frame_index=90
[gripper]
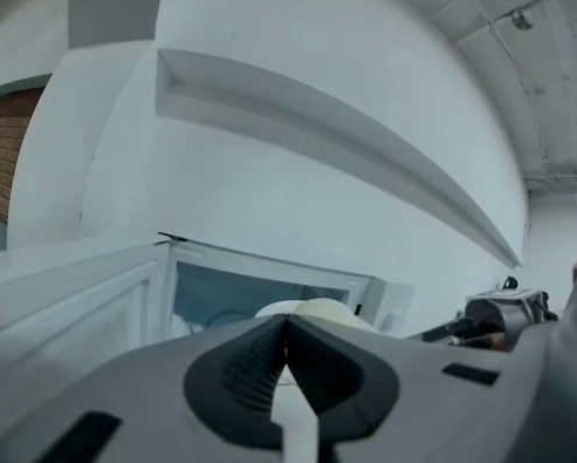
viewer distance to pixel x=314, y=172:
59.9 cm.
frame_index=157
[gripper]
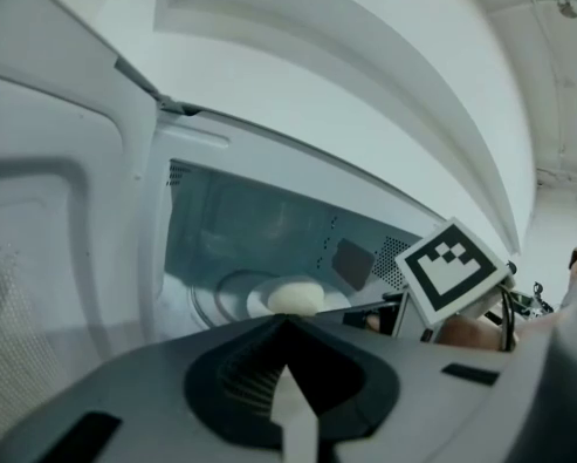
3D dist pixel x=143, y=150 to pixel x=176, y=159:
2.0 cm.
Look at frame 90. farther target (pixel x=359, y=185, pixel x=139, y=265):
Pixel x=359, y=185.
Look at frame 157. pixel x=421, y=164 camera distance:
55.9 cm.
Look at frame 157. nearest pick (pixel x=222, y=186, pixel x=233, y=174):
Pixel x=233, y=174.
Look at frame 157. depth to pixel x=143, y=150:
6.8 cm.
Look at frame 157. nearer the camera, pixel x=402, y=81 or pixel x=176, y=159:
Pixel x=176, y=159.
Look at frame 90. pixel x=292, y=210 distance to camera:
58.6 cm.
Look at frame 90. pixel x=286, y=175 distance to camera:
57.2 cm.
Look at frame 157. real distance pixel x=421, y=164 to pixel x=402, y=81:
31.1 cm.
